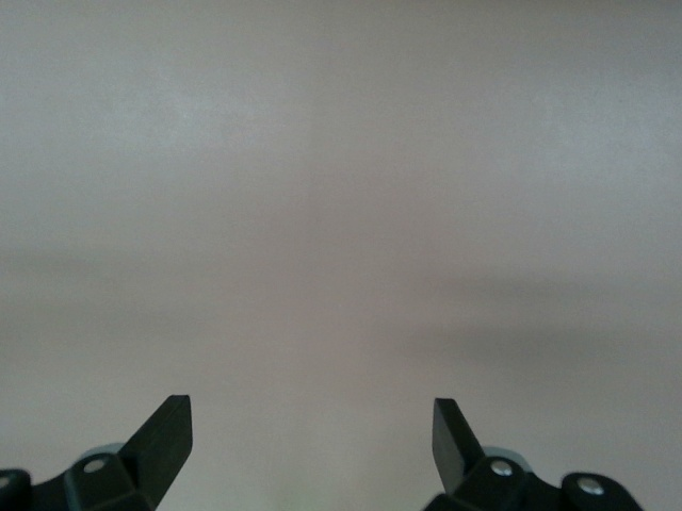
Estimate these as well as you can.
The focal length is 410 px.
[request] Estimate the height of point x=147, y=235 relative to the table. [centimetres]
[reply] Roughly 0.0 cm.
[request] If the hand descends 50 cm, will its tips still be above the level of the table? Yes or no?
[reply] No.
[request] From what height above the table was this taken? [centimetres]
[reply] Roughly 54.6 cm.
